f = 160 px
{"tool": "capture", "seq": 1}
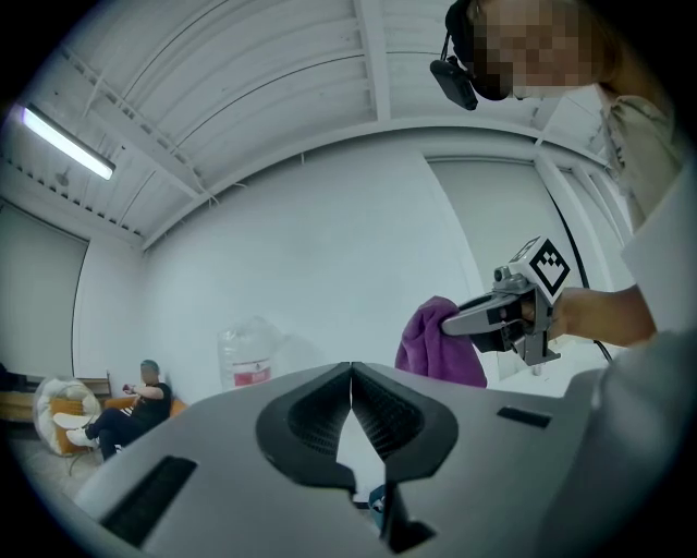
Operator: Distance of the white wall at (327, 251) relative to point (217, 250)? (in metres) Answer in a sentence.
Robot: The distance is about 1.109 m.
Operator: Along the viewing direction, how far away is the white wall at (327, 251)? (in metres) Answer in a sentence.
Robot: That's 1.011 m.
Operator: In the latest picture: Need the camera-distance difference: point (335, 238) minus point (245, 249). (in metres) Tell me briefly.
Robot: About -0.155 m.
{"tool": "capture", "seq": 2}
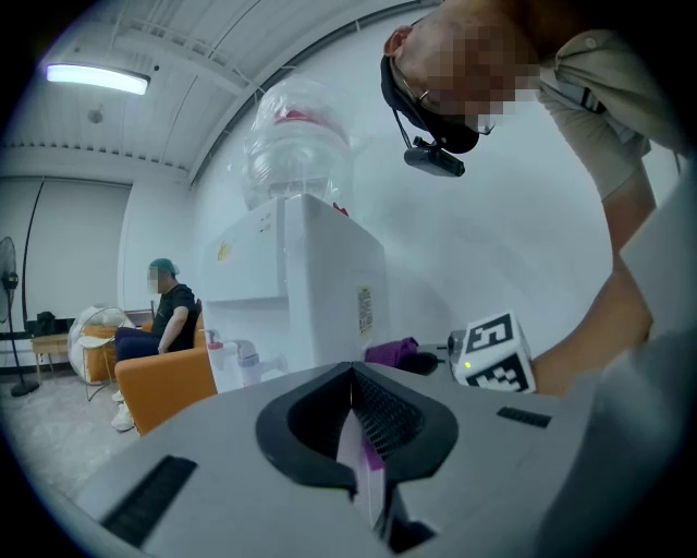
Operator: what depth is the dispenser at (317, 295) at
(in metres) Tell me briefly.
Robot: Roughly 0.148 m.
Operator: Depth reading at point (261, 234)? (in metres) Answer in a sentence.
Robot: That's 0.164 m.
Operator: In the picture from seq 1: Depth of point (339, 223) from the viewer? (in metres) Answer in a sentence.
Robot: The depth is 1.044 m.
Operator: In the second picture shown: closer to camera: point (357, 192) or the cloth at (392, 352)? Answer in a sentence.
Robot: It looks like the cloth at (392, 352) is nearer.
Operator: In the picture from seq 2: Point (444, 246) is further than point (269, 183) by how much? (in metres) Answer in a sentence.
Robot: Point (444, 246) is farther by 0.148 m.
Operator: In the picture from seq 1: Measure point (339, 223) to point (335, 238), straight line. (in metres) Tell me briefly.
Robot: Around 0.106 m, point to point.
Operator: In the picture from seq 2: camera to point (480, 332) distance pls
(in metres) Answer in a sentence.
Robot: The depth is 0.148 m.
